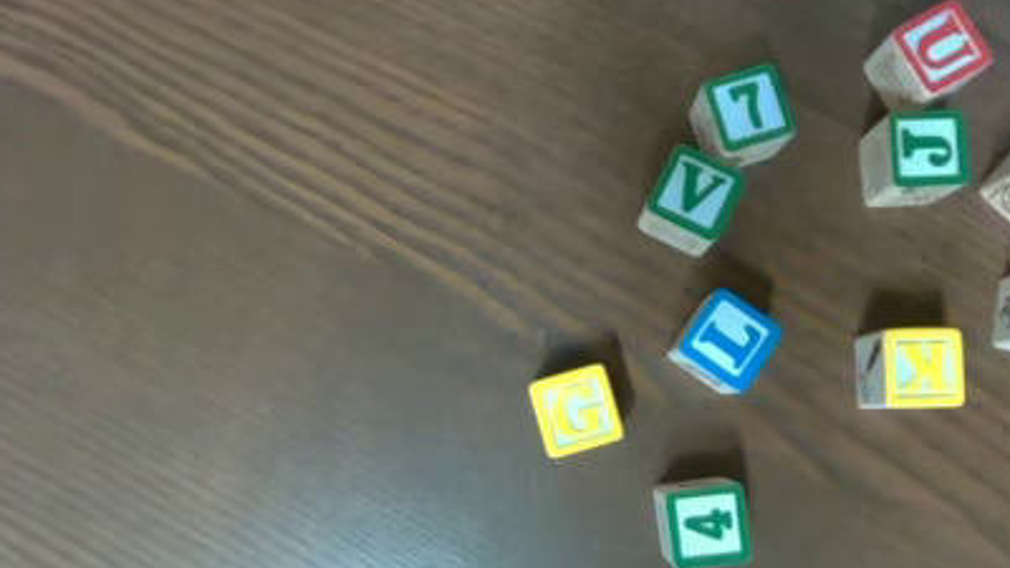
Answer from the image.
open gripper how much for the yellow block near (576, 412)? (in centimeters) Around 3.1 cm.
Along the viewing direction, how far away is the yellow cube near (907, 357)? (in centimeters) Around 31.4 cm.
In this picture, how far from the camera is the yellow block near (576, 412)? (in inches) Around 12.4 in.
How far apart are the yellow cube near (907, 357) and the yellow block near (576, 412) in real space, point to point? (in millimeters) Around 129 mm.
